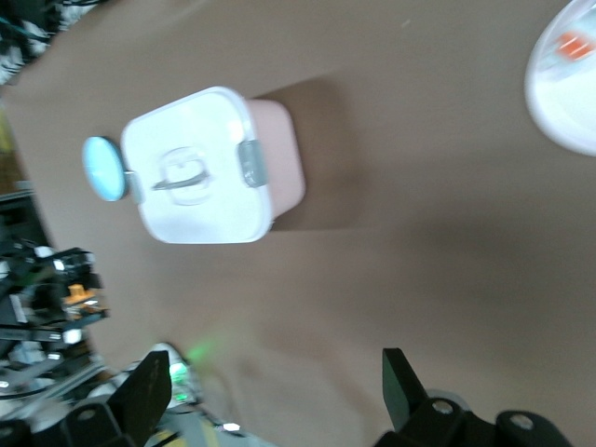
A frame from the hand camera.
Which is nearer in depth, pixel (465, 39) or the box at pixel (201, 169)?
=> pixel (465, 39)
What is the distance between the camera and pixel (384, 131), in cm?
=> 54.6cm
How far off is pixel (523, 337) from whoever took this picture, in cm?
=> 51.8cm
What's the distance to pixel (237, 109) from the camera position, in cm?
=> 50.0cm
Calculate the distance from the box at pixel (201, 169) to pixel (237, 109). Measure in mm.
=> 125mm
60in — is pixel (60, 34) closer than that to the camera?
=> yes
